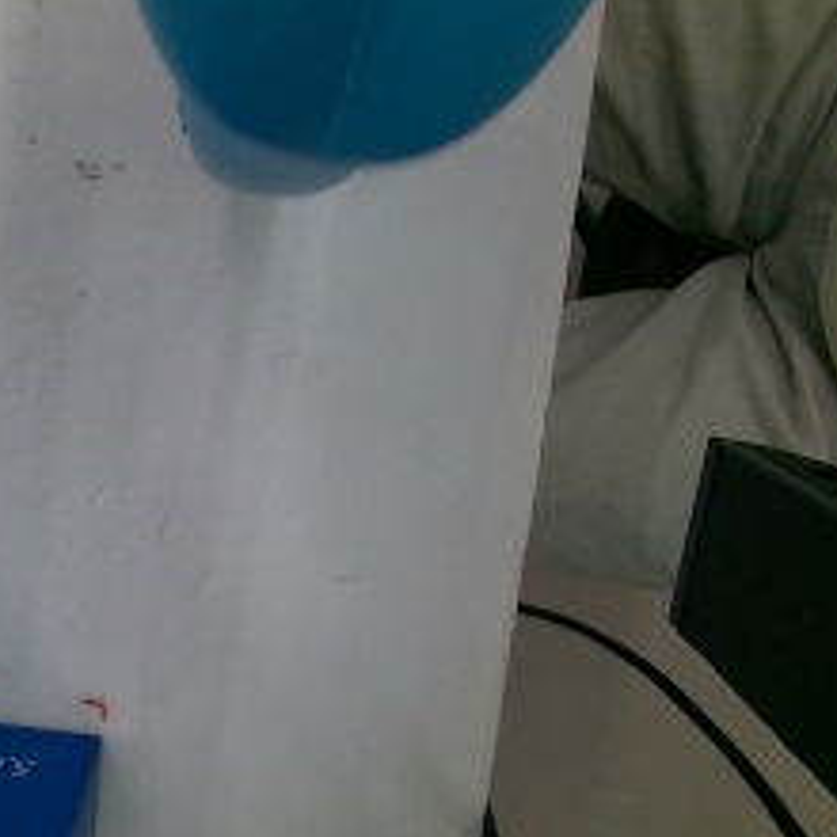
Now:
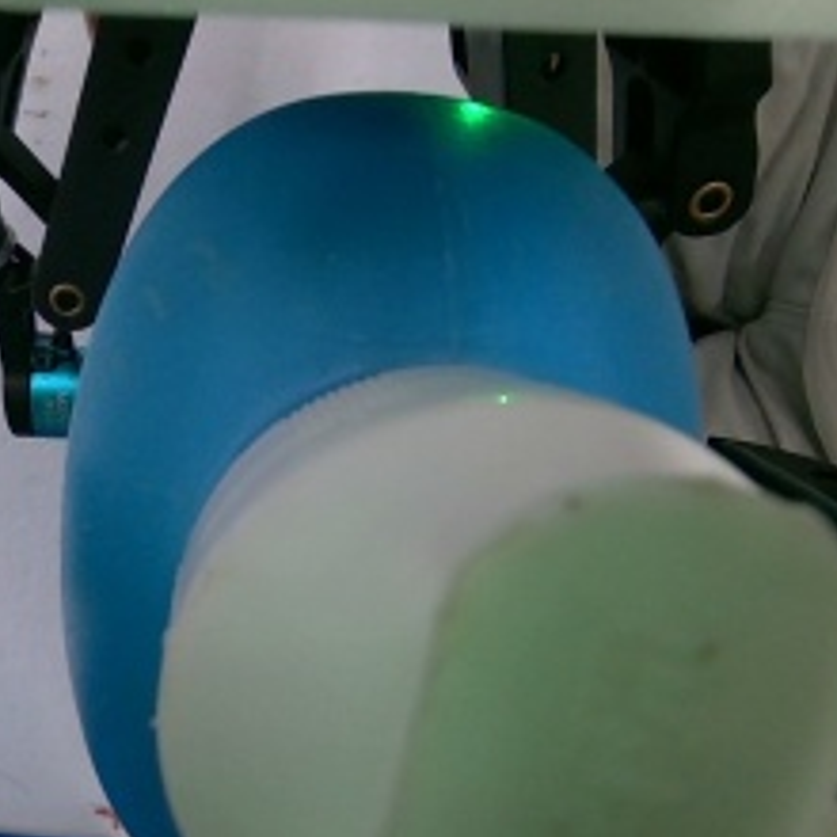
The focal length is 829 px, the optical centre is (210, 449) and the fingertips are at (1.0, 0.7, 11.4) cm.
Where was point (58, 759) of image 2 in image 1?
[47, 646]
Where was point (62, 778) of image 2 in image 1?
[50, 666]
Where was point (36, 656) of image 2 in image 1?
[26, 540]
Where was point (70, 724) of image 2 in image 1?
[60, 613]
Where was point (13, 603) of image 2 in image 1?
[2, 484]
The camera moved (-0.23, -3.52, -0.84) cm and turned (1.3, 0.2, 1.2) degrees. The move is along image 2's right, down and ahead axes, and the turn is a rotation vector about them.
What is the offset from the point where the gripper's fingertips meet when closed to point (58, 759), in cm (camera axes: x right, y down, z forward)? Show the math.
In image 1: (47, 646)
Lens distortion: small
Corrected for the turn = (47, 646) rotated by (-1.3, -0.2, -1.2) degrees = (47, 670)
Disparity in y = 670 - 759 = -89 px
Pixels from centre = 670 - 449 = 221 px
Depth = (focal length × move down - pixels from centre × move ahead) / disparity = (829 × (-3.52) - 221 × (-0.84)) / (-89) = (-2918.08 - (-185.64)) / (-89) = -2732.44 / (-89) = 30.7 cm
Right of the camera = (x - centre x) × depth / focal length = (58 - 210) × 30.7 / 829 = -5.6 cm
Down from the camera = (y - centre y) × depth / focal length = (759 - 449) × 30.7 / 829 = 11.5 cm
Offset = (right, down, depth) - fingertips = (-5.6, 11.5, 30.7) - (1.0, 0.7, 11.4) = (-6.6, 10.8, 19.3) cm
Would the fingertips close on that exact spot? no
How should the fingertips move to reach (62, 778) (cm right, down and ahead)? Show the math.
In image 1: (50, 666)
Lens distortion: small
Corrected for the turn = (50, 666) rotated by (-1.3, -0.2, -1.2) degrees = (51, 690)
Disparity in y = 690 - 778 = -88 px
Pixels from centre = 690 - 449 = 241 px
Depth = (focal length × move down - pixels from centre × move ahead) / disparity = (829 × (-3.52) - 241 × (-0.84)) / (-88) = (-2918.08 - (-202.44)) / (-88) = -2715.64 / (-88) = 30.9 cm
Right of the camera = (x - centre x) × depth / focal length = (62 - 210) × 30.9 / 829 = -5.5 cm
Down from the camera = (y - centre y) × depth / focal length = (778 - 449) × 30.9 / 829 = 12.3 cm
Offset = (right, down, depth) - fingertips = (-5.5, 12.3, 30.9) - (1.0, 0.7, 11.4) = (-6.5, 11.6, 19.5) cm
Would the fingertips close on that exact spot? no
